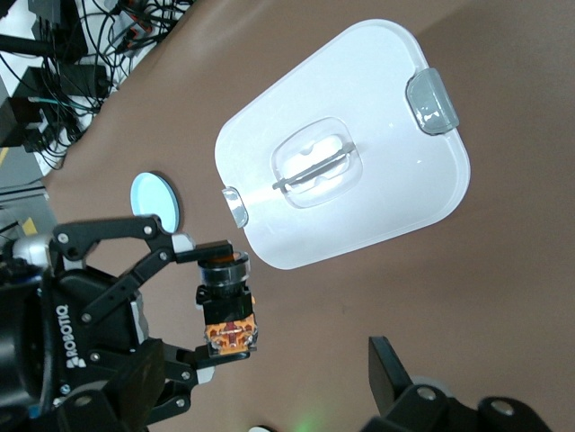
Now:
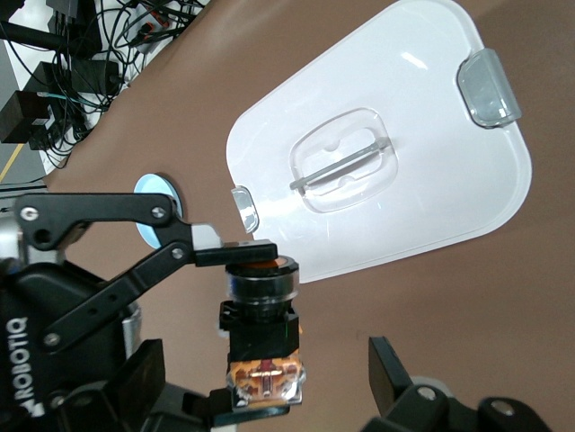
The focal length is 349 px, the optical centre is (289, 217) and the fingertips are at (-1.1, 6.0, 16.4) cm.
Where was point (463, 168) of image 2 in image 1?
[414, 169]
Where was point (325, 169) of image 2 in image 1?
[303, 172]
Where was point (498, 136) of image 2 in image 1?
[440, 141]
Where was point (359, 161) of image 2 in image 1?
[331, 163]
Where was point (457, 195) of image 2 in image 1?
[411, 191]
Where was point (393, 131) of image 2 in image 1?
[356, 138]
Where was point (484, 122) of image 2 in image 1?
[429, 130]
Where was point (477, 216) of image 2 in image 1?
[427, 208]
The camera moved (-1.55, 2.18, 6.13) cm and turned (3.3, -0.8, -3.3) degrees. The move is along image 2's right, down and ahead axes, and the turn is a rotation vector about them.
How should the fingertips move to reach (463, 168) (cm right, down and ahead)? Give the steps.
Same point in image 1: (414, 169)
Lens distortion: small
Without the rotation = (414, 169) rotated by (-3.3, 0.8, 3.3) degrees = (421, 197)
Disparity in x = 421 - 463 = -42 px
Pixels from centre = 421 - 289 = 132 px
Depth = (focal length * move right - pixels from centre * move ahead) / disparity = (349 * (-1.55) - 132 * 6.13) / (-42) = (-540.95 - 809.16) / (-42) = -1350.11 / (-42) = 32.1 cm
Right of the camera = (x - centre x) * depth / focal length = (463 - 289) * 32.1 / 349 = 16.0 cm
Down from the camera = (y - centre y) * depth / focal length = (168 - 217) * 32.1 / 349 = -4.5 cm
Offset = (right, down, depth) - fingertips = (16.0, -4.5, 32.1) - (-1.1, 6.0, 16.4) = (17.1, -10.5, 15.7) cm
Would closing now pinch that exact spot? no
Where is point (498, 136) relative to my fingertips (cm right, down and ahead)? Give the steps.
Same point in image 1: (440, 141)
Lens distortion: small
Without the rotation = (440, 141) rotated by (-3.3, 0.8, 3.3) degrees = (448, 170)
Disparity in x = 448 - 498 = -50 px
Pixels from centre = 448 - 289 = 159 px
Depth = (focal length * move right - pixels from centre * move ahead) / disparity = (349 * (-1.55) - 159 * 6.13) / (-50) = (-540.95 - 974.67) / (-50) = -1515.62 / (-50) = 30.3 cm
Right of the camera: about 18.3 cm
Down from the camera: about -7.1 cm
Offset = (right, down, depth) - fingertips = (18.3, -7.1, 30.3) - (-1.1, 6.0, 16.4) = (19.4, -13.1, 13.9) cm
Would closing now pinch that exact spot? no
